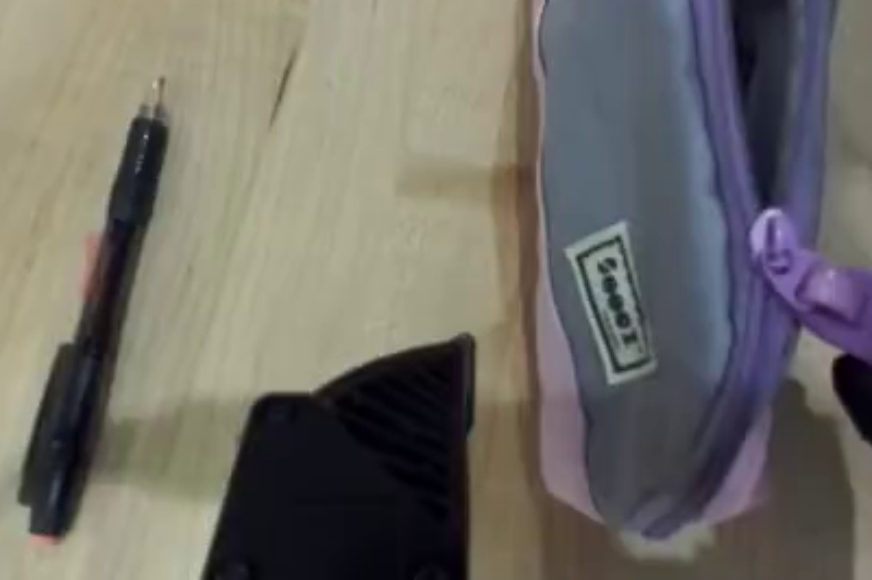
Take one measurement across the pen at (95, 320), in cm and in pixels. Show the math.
True span ≈ 14.6 cm
Edges: (35, 538), (163, 82)
Apparent span = √((163 - 35)² + (538 - 82)²) = 474 px
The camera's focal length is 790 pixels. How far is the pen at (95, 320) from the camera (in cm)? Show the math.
Distance = focal length × true span / apparent span = 790 × 14.6 / 474 = 24.3 cm
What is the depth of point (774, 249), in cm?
18.2
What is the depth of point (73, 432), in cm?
22.6
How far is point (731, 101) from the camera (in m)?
0.17
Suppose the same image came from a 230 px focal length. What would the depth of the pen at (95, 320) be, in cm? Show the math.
Distance = focal length × true span / apparent span = 230 × 14.6 / 474 = 7.1 cm
